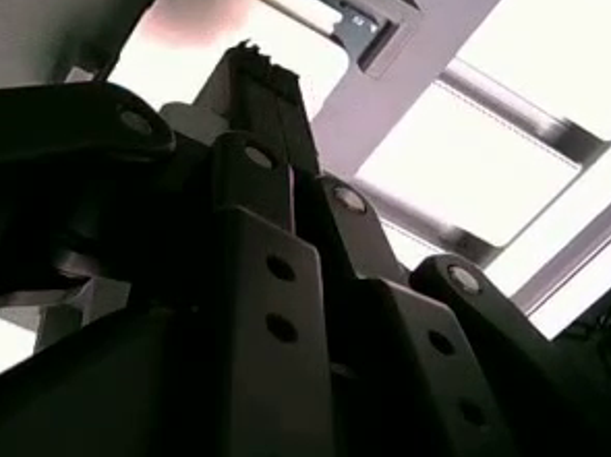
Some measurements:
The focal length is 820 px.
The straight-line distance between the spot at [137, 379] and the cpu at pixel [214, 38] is 101mm.
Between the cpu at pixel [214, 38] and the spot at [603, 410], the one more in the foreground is the spot at [603, 410].
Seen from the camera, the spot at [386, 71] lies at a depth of 178mm.
